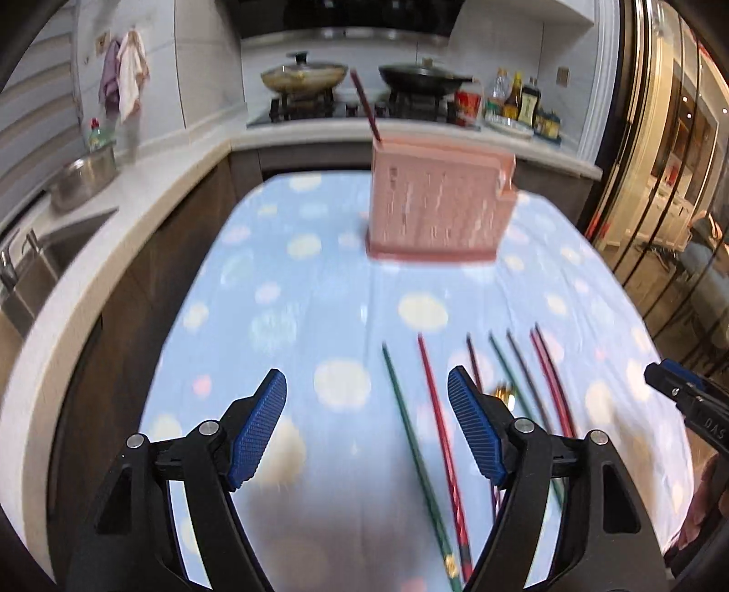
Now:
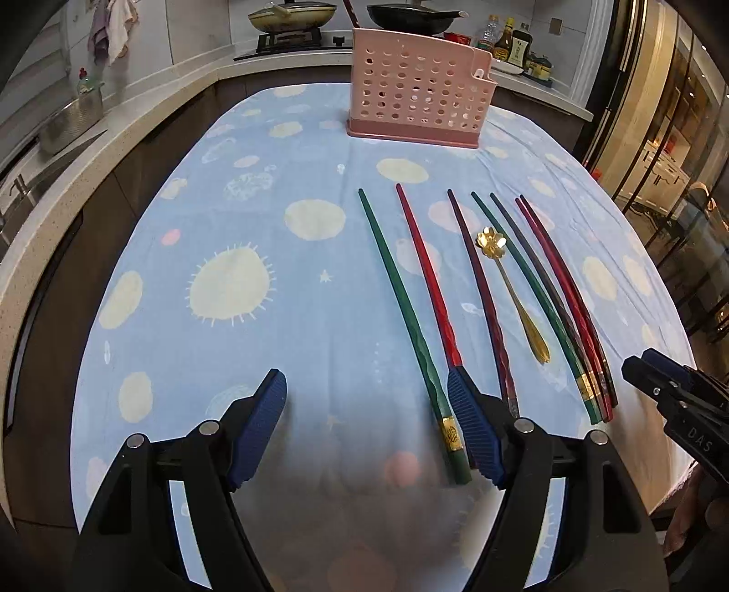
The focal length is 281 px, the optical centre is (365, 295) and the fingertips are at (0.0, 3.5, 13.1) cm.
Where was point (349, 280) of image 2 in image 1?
[375, 456]
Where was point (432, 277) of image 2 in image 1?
[447, 444]
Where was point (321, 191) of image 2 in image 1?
[346, 345]
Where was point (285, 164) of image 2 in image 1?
[307, 302]
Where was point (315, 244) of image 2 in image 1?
[345, 417]
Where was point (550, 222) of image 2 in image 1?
[560, 351]
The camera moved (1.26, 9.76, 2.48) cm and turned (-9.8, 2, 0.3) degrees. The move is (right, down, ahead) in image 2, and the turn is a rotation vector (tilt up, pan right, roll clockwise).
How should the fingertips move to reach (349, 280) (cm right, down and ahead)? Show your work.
Same point in image 1: (375, 456)
Lens distortion: too large to triangulate
Depth by eye ≈ 18.8 cm
Right of the camera = (x - centre x) * depth / focal length = (349 - 365) * 18.8 / 281 = -1.1 cm
Down from the camera = (y - centre y) * depth / focal length = (280 - 295) * 18.8 / 281 = -1.0 cm
Offset = (right, down, depth) - fingertips = (-1.1, -1.0, 18.8) - (0.0, 3.5, 13.1) = (-1.1, -4.5, 5.7) cm
Is that point where the fingertips would close? no
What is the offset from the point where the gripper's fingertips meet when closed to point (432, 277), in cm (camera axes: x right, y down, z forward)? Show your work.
Same point in image 1: (447, 444)
Lens distortion: too large to triangulate
Depth by eye ≈ 19.2 cm
Right of the camera = (x - centre x) * depth / focal length = (432 - 365) * 19.2 / 281 = 4.6 cm
Down from the camera = (y - centre y) * depth / focal length = (277 - 295) * 19.2 / 281 = -1.2 cm
Offset = (right, down, depth) - fingertips = (4.6, -1.2, 19.2) - (0.0, 3.5, 13.1) = (4.6, -4.7, 6.1) cm
Is that point where the fingertips would close? no
